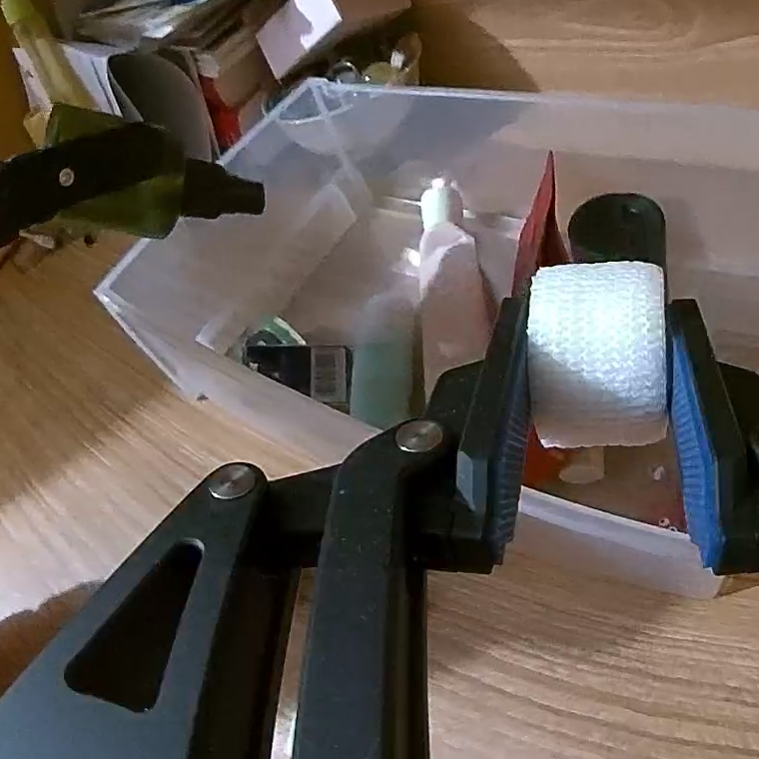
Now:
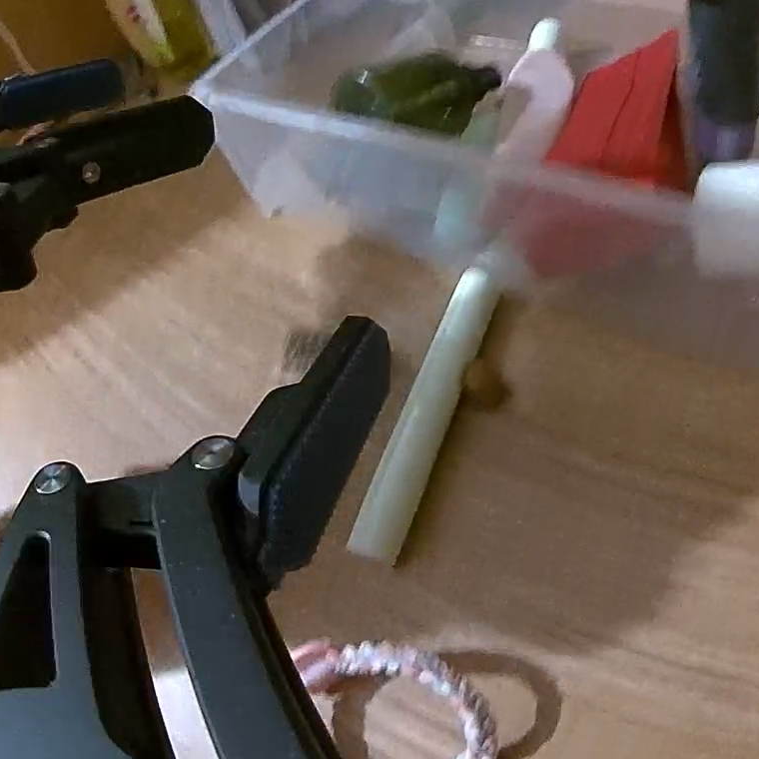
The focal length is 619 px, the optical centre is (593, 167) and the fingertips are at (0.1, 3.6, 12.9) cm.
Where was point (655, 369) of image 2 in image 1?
[569, 590]
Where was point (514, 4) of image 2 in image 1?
[427, 153]
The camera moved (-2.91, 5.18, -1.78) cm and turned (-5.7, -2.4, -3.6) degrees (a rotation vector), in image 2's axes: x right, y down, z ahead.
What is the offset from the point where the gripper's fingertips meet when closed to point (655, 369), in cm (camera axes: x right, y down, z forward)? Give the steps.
Match in image 1: (569, 590)
Lens distortion: too large to triangulate
Depth ≈ 19.6 cm
Right of the camera ≈ 2.1 cm
Down from the camera ≈ 6.7 cm
From the fingertips = (right, down, depth) - fingertips = (2.1, 6.7, 19.6) - (0.1, 3.6, 12.9) = (2.0, 3.1, 6.7) cm
Between the fingers? no
